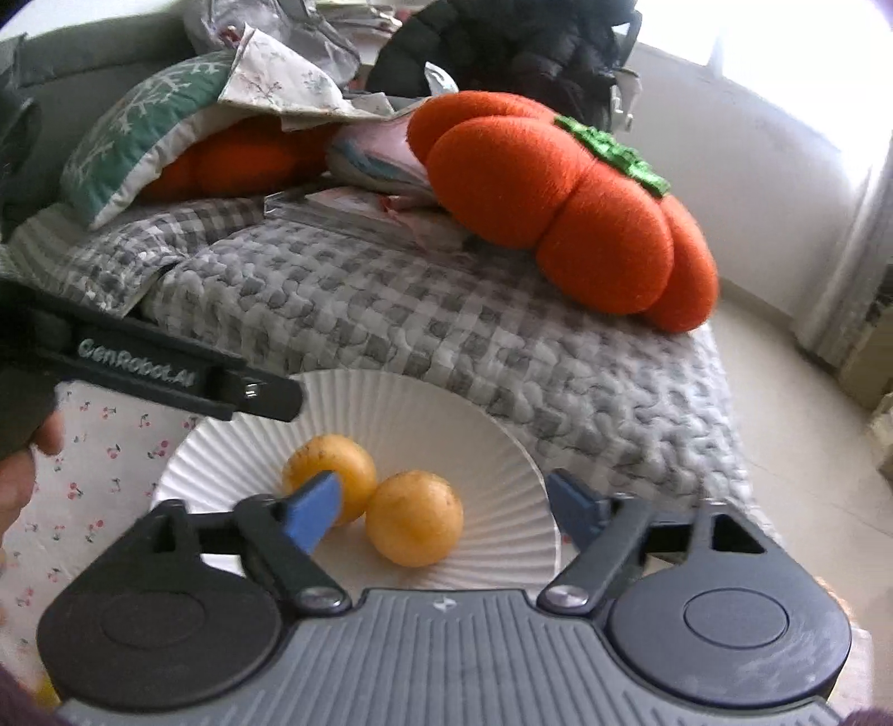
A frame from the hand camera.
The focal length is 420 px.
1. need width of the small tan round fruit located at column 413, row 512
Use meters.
Something like 0.048 m.
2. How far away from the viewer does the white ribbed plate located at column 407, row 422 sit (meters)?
I'd estimate 0.260 m.
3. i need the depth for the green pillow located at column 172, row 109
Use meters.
About 0.325 m.
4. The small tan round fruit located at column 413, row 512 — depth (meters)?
Somewhere near 0.191 m.
